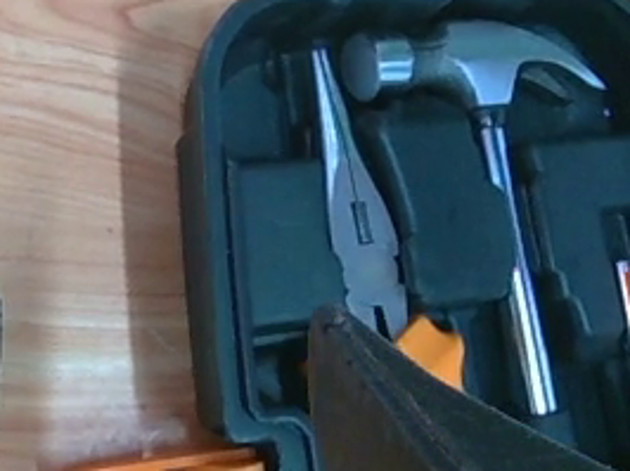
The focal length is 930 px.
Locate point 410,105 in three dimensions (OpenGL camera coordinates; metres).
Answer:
(0.024, 0.034, -0.246)

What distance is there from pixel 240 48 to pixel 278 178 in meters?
0.034

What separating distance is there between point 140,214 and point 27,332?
0.042 metres

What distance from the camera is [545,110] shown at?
0.889ft

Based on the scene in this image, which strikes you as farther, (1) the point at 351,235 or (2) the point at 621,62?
(2) the point at 621,62

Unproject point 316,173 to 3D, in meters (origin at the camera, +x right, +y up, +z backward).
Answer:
(0.000, 0.015, -0.230)

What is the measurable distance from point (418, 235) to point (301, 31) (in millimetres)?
59

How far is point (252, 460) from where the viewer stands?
208 mm

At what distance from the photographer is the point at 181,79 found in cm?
24.4

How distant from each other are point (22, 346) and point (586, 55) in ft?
0.583

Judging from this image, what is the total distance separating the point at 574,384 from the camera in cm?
26.2

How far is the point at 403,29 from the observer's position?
24.9 cm

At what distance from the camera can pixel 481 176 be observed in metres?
0.249

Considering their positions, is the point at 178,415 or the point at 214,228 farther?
the point at 178,415

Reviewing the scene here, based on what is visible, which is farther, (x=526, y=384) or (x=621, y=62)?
(x=621, y=62)

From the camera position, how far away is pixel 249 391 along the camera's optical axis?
206 mm

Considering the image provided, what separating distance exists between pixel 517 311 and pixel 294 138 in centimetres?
7.4

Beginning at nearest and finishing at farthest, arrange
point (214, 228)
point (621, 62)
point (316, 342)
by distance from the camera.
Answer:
point (316, 342), point (214, 228), point (621, 62)

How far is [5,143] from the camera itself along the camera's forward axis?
22.0cm

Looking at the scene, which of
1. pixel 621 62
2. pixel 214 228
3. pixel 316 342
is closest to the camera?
pixel 316 342

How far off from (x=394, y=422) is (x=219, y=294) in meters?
0.113

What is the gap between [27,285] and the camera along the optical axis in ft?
0.714

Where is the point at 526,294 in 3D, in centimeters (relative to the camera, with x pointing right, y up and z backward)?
(5.4, -1.5, -25.4)
